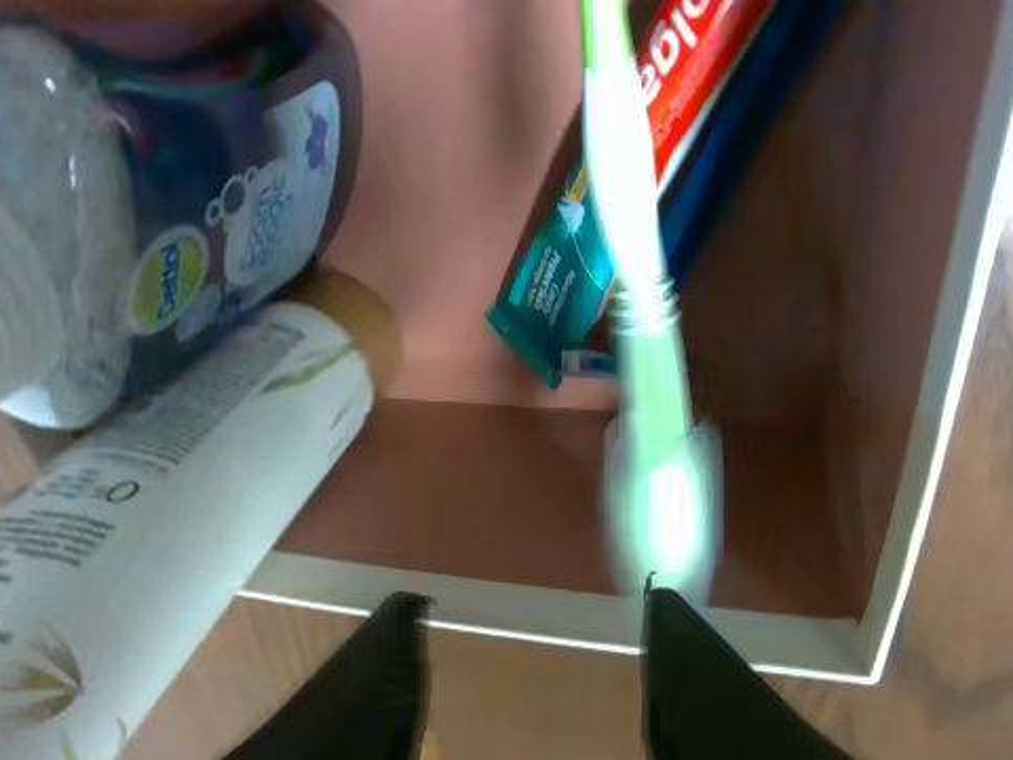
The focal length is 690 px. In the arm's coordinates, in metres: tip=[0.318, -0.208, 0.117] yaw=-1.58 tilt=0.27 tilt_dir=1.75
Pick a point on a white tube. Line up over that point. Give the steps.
White tube: at (17, 653)
Going straight down, the gripper lands at: (625, 311)
Gap right in the image ≈ -0.075 m
Gap up in the image ≈ -0.014 m
Image right, in the arm's axes = (cos(yaw), sin(yaw)) = (cos(-1.58), sin(-1.58)) = (-0.009, -1.000)
Image up, in the arm's axes = (-sin(yaw), cos(yaw)) = (1.000, -0.009)
Move = gap right × image right + gap up × image up = -0.075 × (-0.009, -1.000) + (-0.014) × (1.000, -0.009) = (-0.013, 0.075) m
Goal = tip + move = (0.318, -0.208) + (-0.013, 0.075) = (0.305, -0.133) m
Length of the move = √((-0.013)² + 0.075²) = 0.076 m
Already lined up (within 0.02 m)? 0.076 ≥ 0.02, so no
